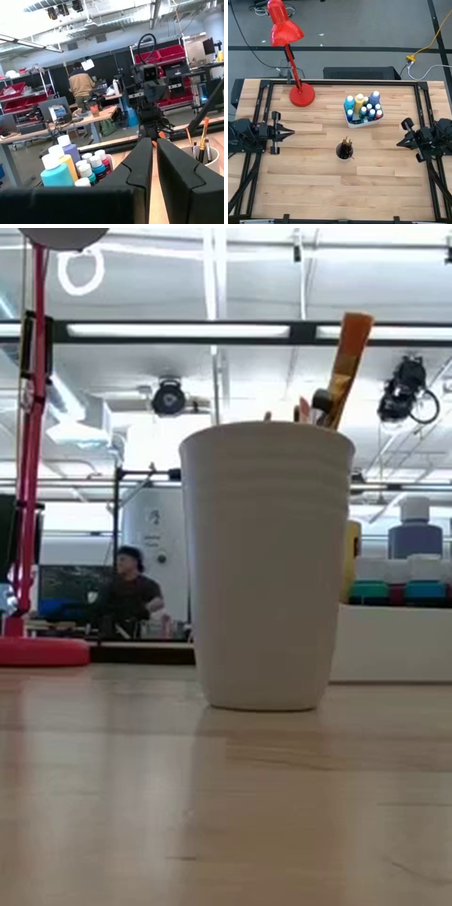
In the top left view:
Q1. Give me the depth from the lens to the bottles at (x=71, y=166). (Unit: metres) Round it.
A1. 0.43 metres

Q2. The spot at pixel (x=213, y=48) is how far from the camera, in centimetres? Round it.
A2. 382 centimetres

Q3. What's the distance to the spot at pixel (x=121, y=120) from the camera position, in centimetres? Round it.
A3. 386 centimetres

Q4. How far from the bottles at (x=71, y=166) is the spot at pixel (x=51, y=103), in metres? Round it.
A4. 2.32 metres

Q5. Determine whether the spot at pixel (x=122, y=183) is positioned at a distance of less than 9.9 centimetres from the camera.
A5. yes

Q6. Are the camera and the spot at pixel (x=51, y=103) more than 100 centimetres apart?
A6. yes

